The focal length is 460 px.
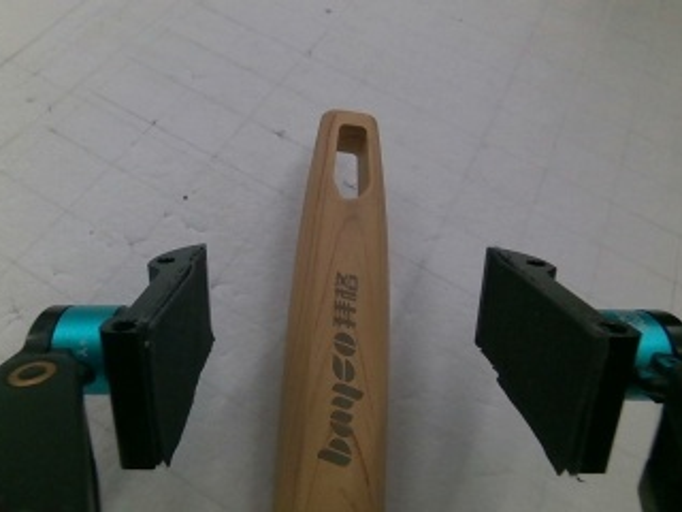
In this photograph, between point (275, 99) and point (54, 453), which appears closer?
point (54, 453)

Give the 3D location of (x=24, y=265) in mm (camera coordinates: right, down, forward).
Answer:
(-84, 3, 115)

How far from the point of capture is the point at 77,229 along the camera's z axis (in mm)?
123

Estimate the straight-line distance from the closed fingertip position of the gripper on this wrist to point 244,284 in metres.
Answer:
0.028

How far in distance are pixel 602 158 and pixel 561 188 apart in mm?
25

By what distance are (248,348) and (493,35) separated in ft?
0.540

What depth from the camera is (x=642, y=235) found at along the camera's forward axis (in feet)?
0.525

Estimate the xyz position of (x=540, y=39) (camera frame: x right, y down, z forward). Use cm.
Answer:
(8.3, -9.1, 20.1)

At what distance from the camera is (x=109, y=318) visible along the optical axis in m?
0.066

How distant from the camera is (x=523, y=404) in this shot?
86 millimetres

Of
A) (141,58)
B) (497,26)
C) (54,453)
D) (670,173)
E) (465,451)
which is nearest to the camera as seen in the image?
(54,453)

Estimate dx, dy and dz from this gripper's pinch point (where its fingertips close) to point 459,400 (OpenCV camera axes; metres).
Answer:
(0.031, 0.030, 0.008)

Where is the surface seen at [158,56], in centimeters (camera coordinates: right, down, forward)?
(-6.5, -7.1, 15.8)

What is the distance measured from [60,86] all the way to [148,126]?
3.4 cm

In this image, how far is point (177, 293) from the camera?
7.6 cm

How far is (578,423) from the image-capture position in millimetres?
72

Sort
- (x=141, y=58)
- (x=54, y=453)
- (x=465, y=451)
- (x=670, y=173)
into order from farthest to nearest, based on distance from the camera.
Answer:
(x=670, y=173), (x=141, y=58), (x=465, y=451), (x=54, y=453)

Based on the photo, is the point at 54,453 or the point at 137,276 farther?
the point at 137,276

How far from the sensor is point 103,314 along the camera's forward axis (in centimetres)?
7.3

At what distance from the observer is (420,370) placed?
0.405 feet

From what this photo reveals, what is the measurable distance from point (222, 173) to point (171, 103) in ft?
0.110

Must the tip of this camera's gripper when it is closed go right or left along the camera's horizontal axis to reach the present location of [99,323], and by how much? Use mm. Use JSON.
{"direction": "left", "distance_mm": 39}

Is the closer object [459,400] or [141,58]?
[459,400]

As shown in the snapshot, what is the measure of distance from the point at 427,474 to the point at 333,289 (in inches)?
1.99

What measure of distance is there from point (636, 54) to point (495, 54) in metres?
0.067

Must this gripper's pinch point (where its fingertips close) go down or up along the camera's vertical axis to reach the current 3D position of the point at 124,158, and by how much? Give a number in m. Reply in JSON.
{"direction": "up", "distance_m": 0.037}

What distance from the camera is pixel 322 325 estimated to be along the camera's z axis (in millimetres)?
100
